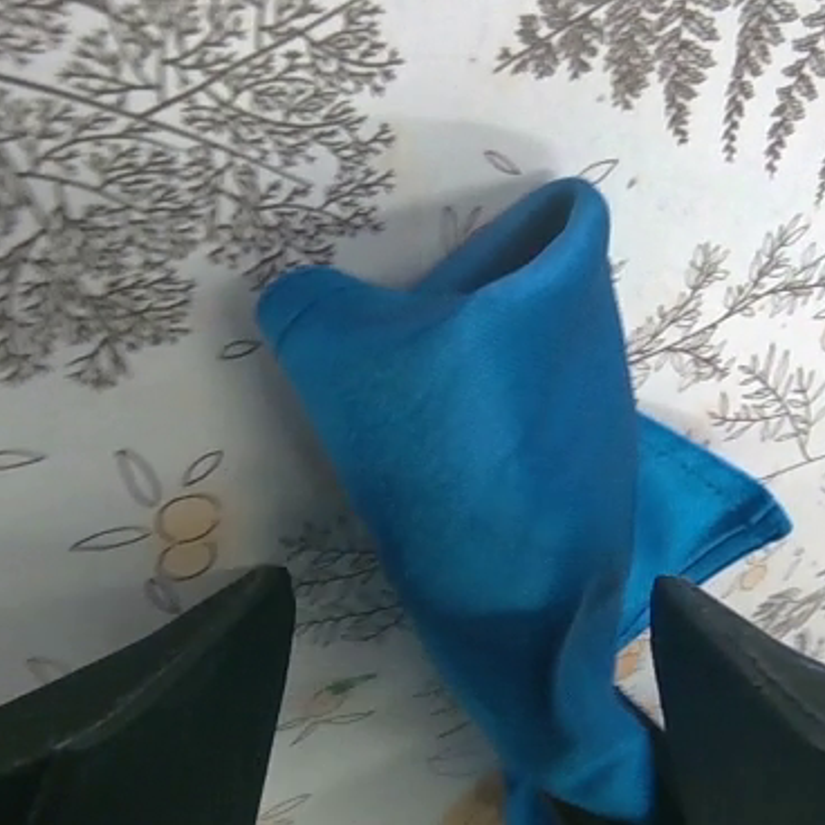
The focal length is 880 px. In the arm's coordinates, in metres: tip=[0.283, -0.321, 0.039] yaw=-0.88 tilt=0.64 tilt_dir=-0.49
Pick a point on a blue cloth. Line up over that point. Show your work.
Blue cloth: pixel (525, 507)
Going straight down, the gripper lands at: (467, 594)
Error right in the image ≈ 0.003 m
Error up in the image ≈ 0.023 m
Image right, in the arm's axes = (cos(yaw), sin(yaw)) = (cos(-0.88), sin(-0.88)) = (0.637, -0.771)
Image up, in the arm's axes = (-sin(yaw), cos(yaw)) = (0.771, 0.637)
Move = error right × image right + error up × image up = 0.003 × (0.637, -0.771) + 0.023 × (0.771, 0.637) = (0.020, 0.012) m
New position = tip + move = (0.283, -0.321) + (0.020, 0.012) = (0.303, -0.309) m
Distance to move = √(0.020² + 0.012²) = 0.023 m
Lined up already (within 0.02 m)? 0.023 ≥ 0.02, so no
